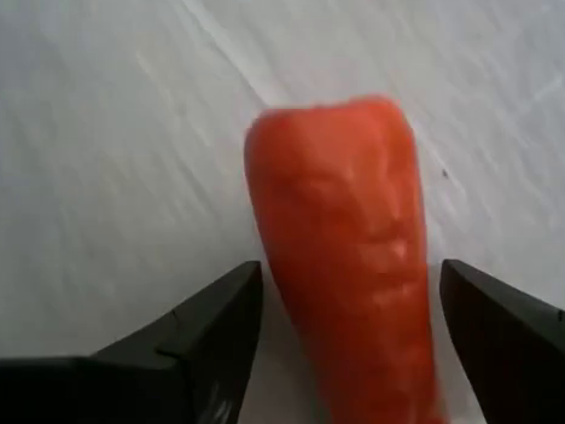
Q: Which is further off, the spot at pixel (115, 48) or the orange carrot at (345, 271)?
A: the spot at pixel (115, 48)
Q: Which is further off, the spot at pixel (483, 261) or the spot at pixel (382, 286)?
A: the spot at pixel (483, 261)
Q: Which is further off, the spot at pixel (300, 19) or the spot at pixel (418, 370)?
A: the spot at pixel (300, 19)
